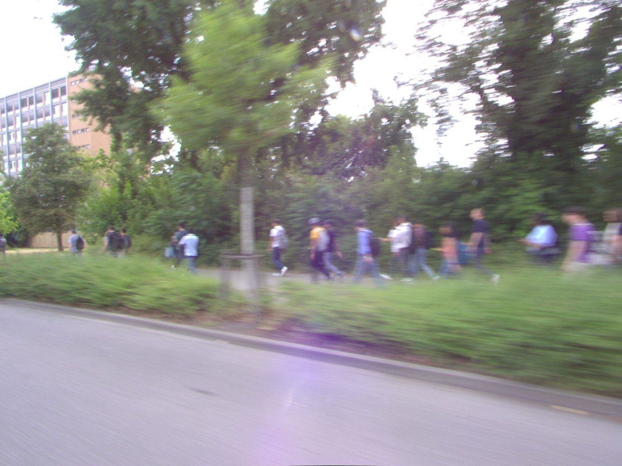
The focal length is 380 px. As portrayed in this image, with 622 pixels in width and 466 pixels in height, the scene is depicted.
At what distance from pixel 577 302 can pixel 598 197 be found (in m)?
7.58

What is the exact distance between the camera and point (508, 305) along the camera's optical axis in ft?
13.2

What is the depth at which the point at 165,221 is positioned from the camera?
17366 mm

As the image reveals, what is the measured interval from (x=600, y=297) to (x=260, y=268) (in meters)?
4.97

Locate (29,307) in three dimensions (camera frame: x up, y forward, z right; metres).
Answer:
(-1.62, 8.97, -6.35)

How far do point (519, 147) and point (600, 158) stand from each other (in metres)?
3.91

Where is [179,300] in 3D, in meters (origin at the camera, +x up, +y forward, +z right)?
(-1.11, 6.63, -2.24)

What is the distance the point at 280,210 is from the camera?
45.4 ft

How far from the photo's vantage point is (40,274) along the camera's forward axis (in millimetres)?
9050

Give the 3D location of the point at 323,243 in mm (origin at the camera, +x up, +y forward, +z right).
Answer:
(-250, 9676, 318)

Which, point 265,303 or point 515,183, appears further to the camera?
point 515,183

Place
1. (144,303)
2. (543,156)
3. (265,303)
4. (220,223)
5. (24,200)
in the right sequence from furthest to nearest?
(24,200) > (220,223) > (543,156) > (144,303) > (265,303)

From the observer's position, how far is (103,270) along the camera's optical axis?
28.0 feet

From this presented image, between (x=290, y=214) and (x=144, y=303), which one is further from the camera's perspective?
(x=290, y=214)

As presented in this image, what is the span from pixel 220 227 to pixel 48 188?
1005 inches

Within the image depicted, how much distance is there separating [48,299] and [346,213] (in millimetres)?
8769

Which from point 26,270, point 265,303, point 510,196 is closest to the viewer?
point 265,303

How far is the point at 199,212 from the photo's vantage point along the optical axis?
15.0m

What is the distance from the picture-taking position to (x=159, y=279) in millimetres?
7967

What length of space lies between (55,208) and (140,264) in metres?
30.9

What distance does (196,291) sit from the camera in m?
7.06

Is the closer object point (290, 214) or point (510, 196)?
point (510, 196)

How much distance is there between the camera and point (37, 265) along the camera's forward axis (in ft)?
30.4
